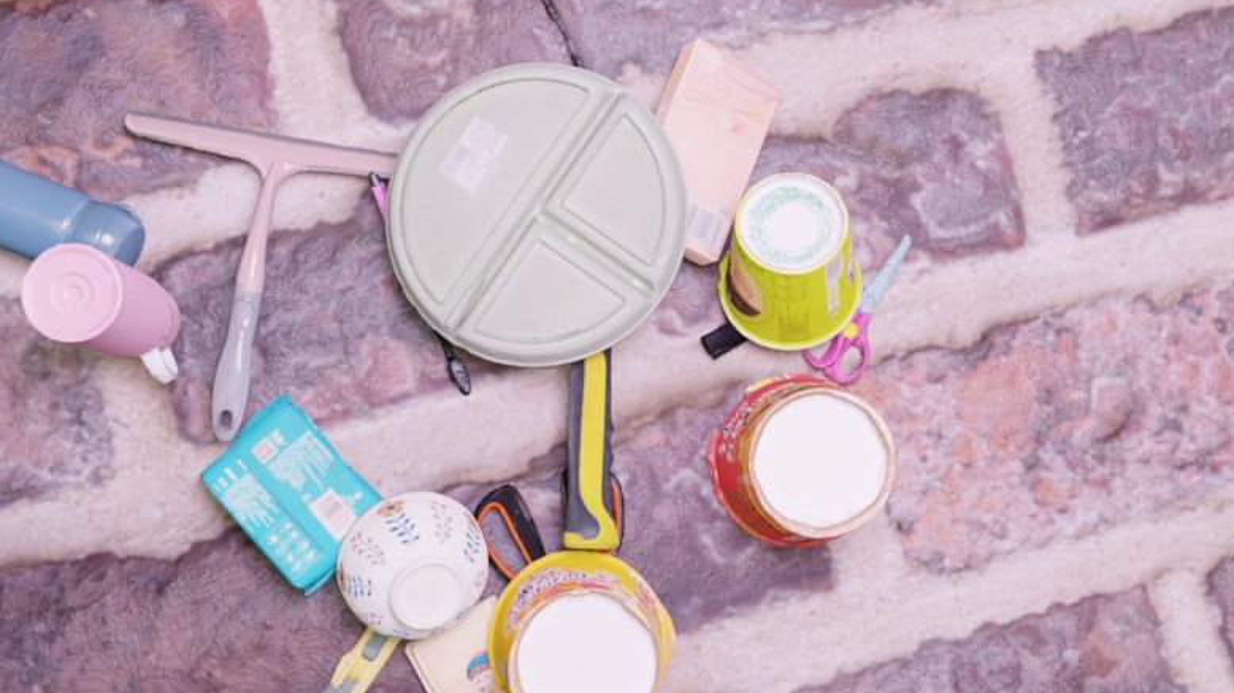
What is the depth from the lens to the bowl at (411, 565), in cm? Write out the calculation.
Opposite edges: (337, 565), (488, 565)
Real size parallel to the image plane ≈ 11.2 cm
Size in the image = 488 − 337 = 151 px
Focal length ≈ 1460 px
Distance = focal length × real size ÷ size in the image = 1460 × 11.2 ÷ 151 = 108.3 cm
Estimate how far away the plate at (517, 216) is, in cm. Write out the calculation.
Opposite edges: (534, 63), (534, 367)
Real size parallel to the image plane ≈ 22.6 cm
Size in the image = 367 − 63 = 304 px
Distance = focal length × real size ÷ size in the image = 1460 × 22.6 ÷ 304 = 108.5 cm
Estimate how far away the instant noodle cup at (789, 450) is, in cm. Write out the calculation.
Opposite edges: (706, 459), (895, 459)
Real size parallel to the image plane ≈ 14.3 cm
Size in the image = 895 − 706 = 189 px
Distance = focal length × real size ÷ size in the image = 1460 × 14.3 ÷ 189 = 110.5 cm
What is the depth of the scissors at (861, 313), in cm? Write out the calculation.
Opposite edges: (911, 239), (806, 361)
Real size parallel to the image plane ≈ 12.8 cm
Size in the image = √((911 − 806)² + (361 − 239)²) = 161 px
Distance = focal length × real size ÷ size in the image = 1460 × 12.8 ÷ 161 = 116.1 cm
